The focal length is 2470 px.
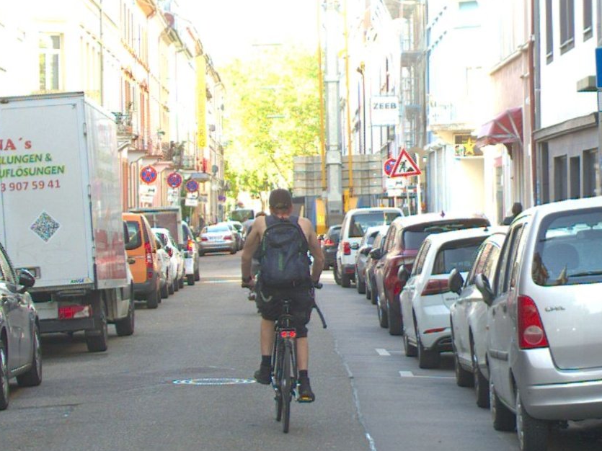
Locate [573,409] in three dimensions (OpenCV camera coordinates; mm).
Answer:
(1720, 1154, 15533)

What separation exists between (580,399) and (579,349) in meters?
0.33

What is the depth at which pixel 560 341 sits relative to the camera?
1549cm

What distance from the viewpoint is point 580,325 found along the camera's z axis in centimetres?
1551

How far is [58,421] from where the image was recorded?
20.0 m

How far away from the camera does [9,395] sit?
21199 mm

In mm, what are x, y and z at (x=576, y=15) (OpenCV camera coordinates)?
(5344, -4042, 47843)

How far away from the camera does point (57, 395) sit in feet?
75.1

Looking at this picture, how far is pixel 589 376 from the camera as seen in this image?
15.6 m

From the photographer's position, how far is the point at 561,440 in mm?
15704

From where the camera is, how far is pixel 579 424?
621 inches

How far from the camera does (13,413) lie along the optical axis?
21266 mm

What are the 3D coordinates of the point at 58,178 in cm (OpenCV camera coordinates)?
(-296, -57, 3015)
